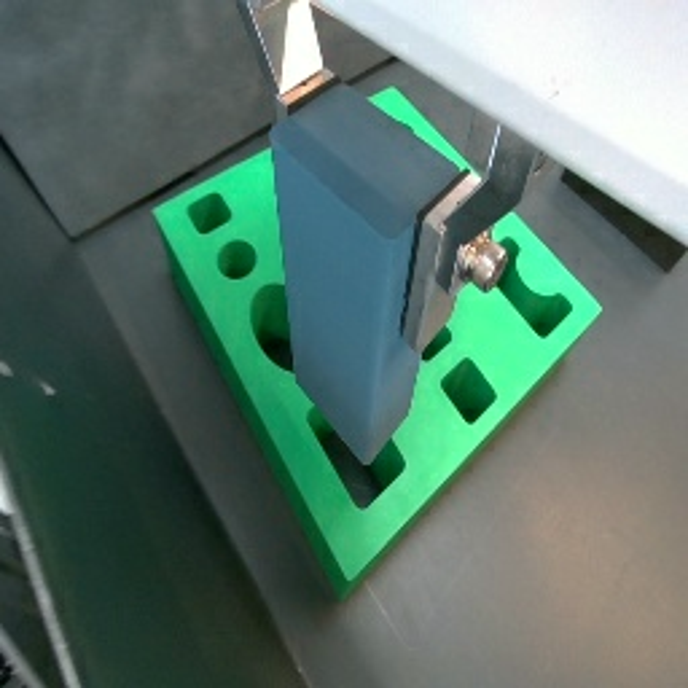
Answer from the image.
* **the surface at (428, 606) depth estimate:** 25.0 centimetres
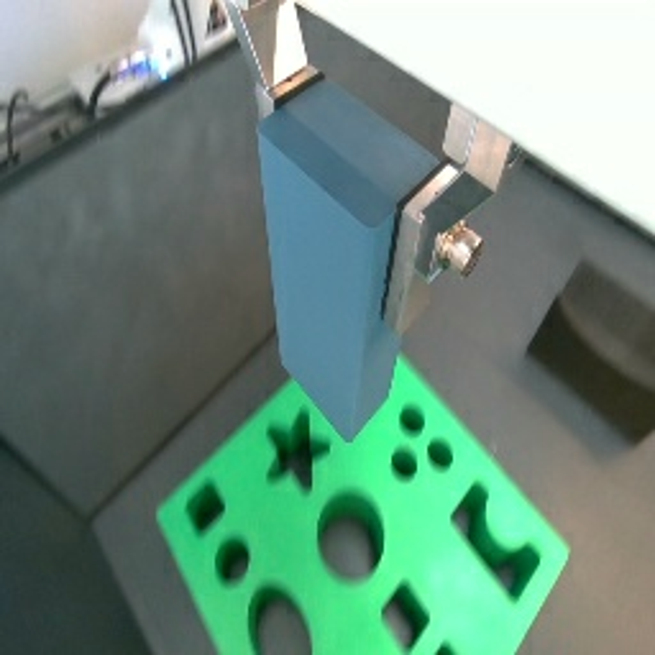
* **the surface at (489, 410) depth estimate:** 40.9 centimetres
